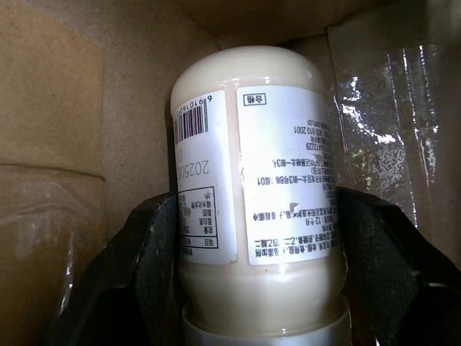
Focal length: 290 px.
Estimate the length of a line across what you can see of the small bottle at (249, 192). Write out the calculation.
Physical span ≈ 5.0 cm
Opposite edges: (178, 196), (334, 188)
Apparent span = √((334 − 178)² + (196 − 188)²) = 156 px
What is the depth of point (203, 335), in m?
0.081
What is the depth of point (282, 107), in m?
0.086
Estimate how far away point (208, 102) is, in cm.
8.7
